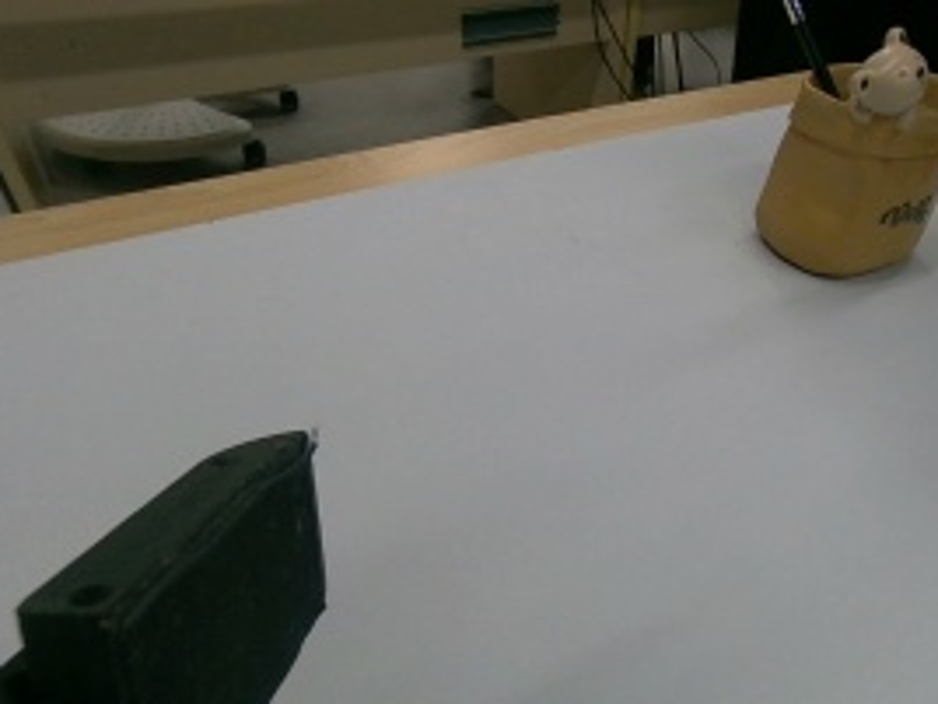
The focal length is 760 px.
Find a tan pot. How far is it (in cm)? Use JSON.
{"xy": [848, 201], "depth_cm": 33.6}
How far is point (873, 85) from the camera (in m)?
0.298
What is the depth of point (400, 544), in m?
0.232
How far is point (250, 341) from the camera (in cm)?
30.2
